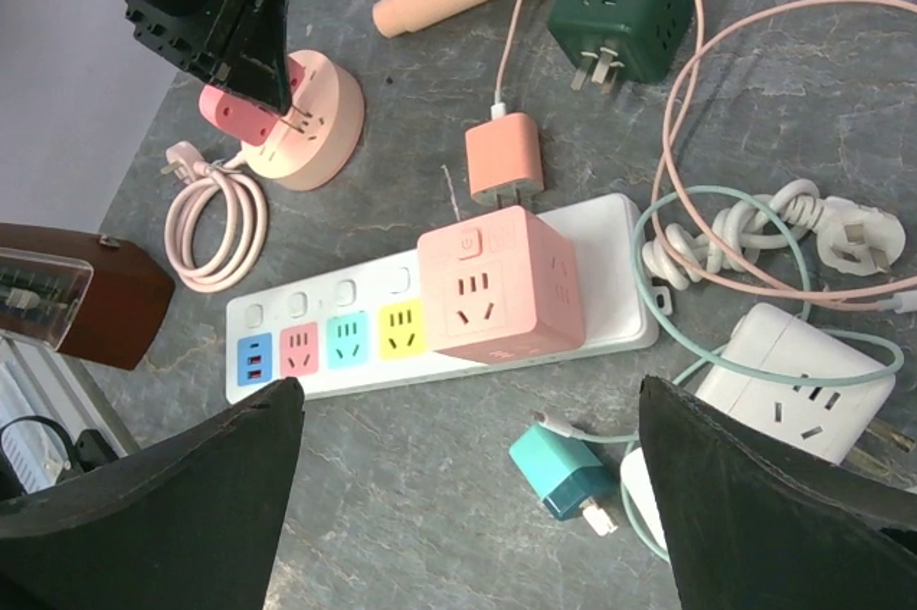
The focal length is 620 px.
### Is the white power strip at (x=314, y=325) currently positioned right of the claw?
Nope.

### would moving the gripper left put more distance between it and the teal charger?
Yep.

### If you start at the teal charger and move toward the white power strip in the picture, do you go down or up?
Up.

